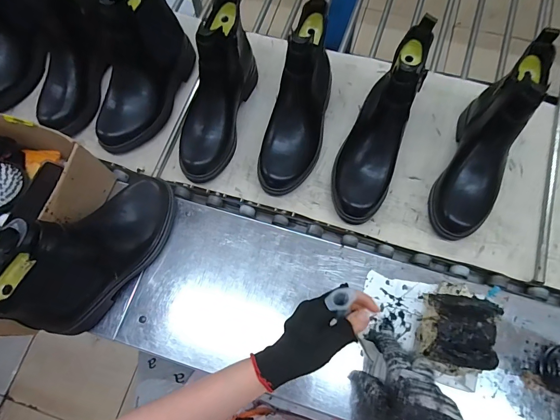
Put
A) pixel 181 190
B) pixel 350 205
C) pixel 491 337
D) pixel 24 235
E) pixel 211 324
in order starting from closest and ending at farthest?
1. pixel 24 235
2. pixel 491 337
3. pixel 211 324
4. pixel 350 205
5. pixel 181 190

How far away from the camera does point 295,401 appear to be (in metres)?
0.506

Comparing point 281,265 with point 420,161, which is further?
point 420,161

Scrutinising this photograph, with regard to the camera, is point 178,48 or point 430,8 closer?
point 178,48

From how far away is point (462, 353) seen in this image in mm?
378

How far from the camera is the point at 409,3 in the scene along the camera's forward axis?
72.2 centimetres

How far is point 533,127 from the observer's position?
0.612 m

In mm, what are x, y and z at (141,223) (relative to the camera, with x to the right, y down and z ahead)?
(-196, 21, 489)

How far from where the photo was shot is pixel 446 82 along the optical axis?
638mm

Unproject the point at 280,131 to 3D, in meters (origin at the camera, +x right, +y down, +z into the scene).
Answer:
(0.001, -0.120, 0.555)

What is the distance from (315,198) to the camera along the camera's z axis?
1.866ft

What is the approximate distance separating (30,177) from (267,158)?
0.355 metres

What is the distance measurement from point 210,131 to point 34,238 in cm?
29.4

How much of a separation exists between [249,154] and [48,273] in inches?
13.61

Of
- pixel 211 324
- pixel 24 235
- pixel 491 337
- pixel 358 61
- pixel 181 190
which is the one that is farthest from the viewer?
pixel 358 61

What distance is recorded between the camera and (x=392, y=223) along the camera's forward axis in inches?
21.65

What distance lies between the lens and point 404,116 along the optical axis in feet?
1.617

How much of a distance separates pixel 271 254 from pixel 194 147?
0.217 metres

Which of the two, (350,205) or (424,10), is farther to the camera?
(424,10)

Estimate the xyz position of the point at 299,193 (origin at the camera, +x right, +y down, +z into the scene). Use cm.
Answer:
(3.3, -2.4, 57.0)

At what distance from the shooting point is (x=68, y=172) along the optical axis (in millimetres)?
456

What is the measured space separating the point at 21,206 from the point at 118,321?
219 millimetres

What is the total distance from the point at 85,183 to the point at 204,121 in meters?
0.201
